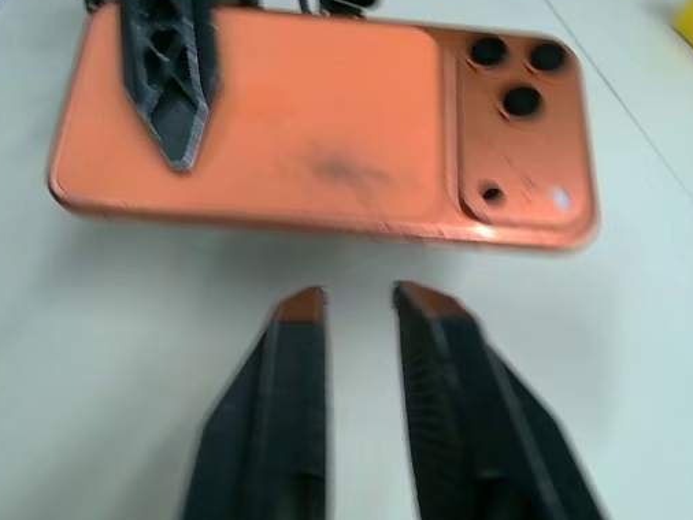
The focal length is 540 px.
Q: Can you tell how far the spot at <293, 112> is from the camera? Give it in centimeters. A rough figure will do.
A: 14 centimeters.
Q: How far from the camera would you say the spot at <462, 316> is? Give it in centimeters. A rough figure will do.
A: 8 centimeters.
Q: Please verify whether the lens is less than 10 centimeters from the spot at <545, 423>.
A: Yes.
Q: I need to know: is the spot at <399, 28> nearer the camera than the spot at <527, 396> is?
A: No.
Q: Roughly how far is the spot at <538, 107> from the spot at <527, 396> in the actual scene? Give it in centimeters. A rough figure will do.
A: 11 centimeters.
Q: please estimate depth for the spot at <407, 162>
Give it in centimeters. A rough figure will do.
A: 14 centimeters.
